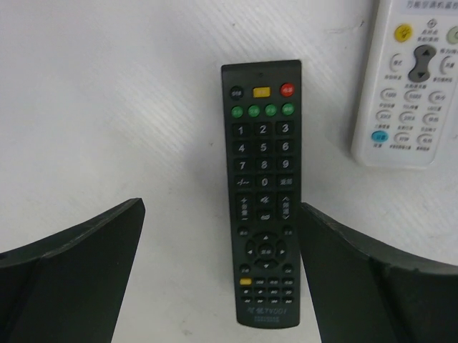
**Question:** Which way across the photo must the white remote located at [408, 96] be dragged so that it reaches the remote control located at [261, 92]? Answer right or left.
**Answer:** Left

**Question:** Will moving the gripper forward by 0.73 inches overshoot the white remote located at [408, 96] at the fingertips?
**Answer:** No

